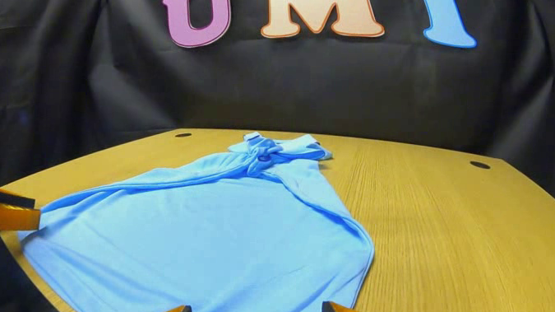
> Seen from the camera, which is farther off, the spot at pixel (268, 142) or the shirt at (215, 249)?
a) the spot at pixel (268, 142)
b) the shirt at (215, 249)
a)
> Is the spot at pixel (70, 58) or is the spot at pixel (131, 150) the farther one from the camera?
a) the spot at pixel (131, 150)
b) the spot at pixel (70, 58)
b)
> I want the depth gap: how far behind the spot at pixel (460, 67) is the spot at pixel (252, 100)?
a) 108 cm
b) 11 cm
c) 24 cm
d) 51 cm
c)
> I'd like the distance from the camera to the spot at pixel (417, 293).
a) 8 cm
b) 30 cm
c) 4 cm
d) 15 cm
d)
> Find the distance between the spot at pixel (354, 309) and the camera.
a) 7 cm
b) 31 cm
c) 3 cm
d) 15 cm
d)
